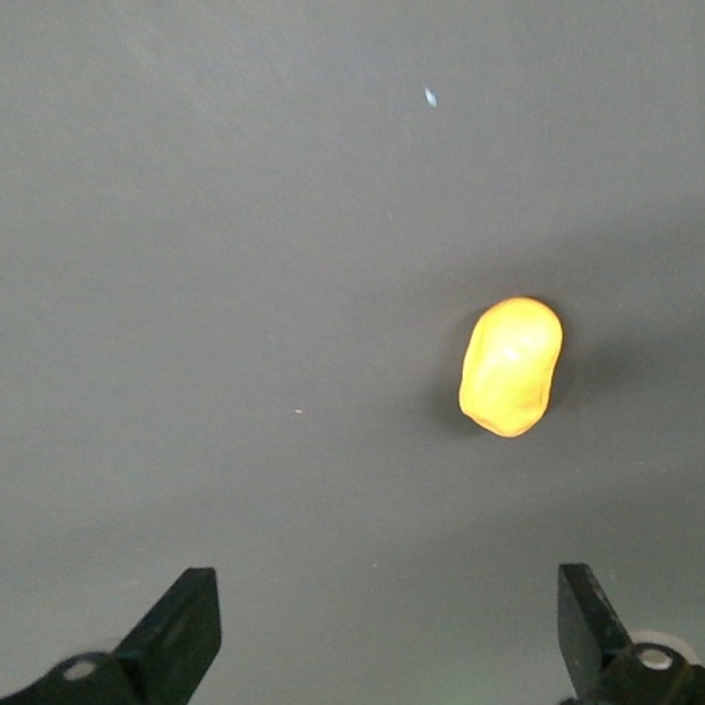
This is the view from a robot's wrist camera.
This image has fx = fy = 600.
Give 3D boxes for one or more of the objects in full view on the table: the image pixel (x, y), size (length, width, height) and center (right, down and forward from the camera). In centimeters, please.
- yellow toy potato: [510, 361]; [8.7, 5.7, 4.3]; [10.3, 0.7, 39.6] cm

